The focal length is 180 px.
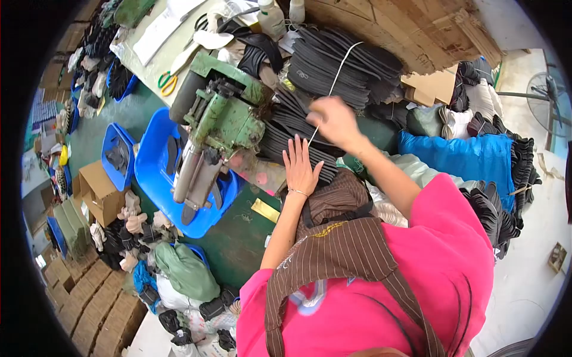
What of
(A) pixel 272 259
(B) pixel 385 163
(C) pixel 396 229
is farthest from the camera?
(A) pixel 272 259

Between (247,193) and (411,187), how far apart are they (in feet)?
4.319

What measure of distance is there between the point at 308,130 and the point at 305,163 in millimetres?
98

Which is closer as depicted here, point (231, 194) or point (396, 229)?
point (396, 229)

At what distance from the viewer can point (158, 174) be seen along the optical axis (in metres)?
0.862

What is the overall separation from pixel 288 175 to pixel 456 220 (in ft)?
1.367

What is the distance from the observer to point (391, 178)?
1.086ft

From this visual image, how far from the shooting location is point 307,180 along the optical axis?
486 millimetres

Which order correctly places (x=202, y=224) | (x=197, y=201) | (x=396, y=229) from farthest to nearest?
(x=202, y=224) > (x=197, y=201) > (x=396, y=229)

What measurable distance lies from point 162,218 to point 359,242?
194.3 centimetres

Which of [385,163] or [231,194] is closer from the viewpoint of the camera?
[385,163]

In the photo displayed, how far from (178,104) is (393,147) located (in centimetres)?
139.4

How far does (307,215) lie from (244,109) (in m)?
0.296

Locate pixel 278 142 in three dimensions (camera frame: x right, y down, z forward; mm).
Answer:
(-64, -112, 499)

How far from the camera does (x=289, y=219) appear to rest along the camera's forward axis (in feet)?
1.446

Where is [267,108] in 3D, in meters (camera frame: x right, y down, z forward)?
(-0.114, -0.248, 0.570)

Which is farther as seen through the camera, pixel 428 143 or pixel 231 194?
pixel 428 143

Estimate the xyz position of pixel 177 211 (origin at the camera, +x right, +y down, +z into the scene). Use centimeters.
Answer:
(-70.3, 16.9, 85.6)

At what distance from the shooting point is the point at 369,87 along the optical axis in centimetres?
45.3

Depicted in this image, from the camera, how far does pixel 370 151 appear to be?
346mm

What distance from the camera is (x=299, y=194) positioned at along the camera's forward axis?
47.3 cm

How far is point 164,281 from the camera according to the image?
153.3 centimetres

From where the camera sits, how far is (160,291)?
57.25 inches
